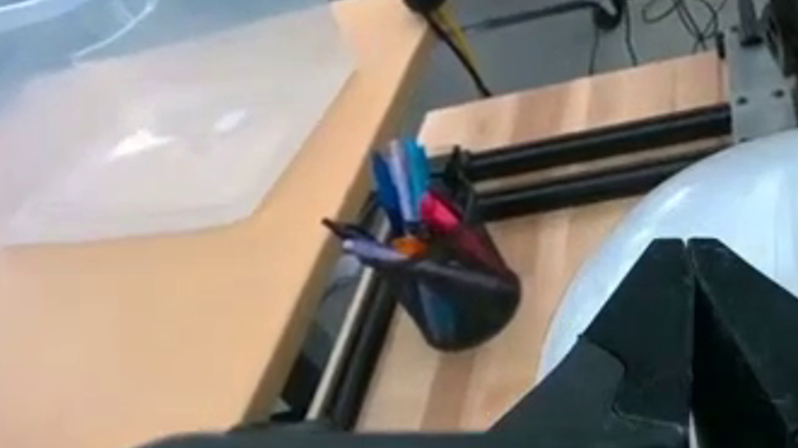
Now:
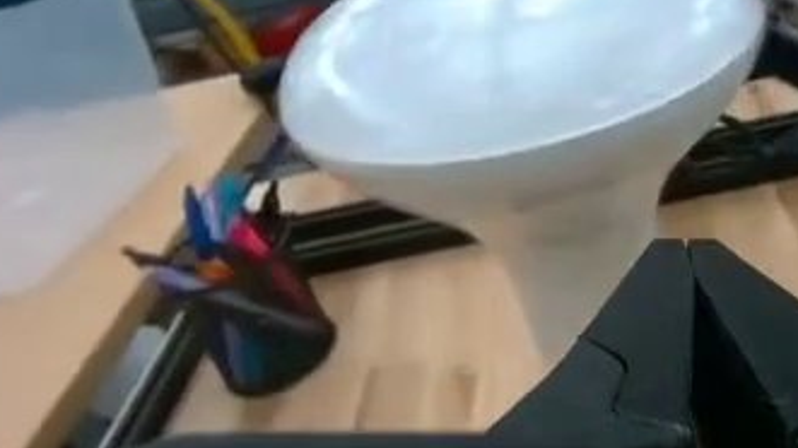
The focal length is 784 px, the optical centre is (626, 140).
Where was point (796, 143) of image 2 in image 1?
out of view
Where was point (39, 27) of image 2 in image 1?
out of view
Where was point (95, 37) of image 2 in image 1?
out of view
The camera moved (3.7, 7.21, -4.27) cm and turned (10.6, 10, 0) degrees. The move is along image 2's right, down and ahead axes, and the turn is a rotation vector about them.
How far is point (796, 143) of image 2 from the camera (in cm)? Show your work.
In image 1: out of view, so can't triangulate
Depth ≈ 64.7 cm
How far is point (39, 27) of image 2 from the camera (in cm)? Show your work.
In image 1: out of view, so can't triangulate
Depth ≈ 67.1 cm
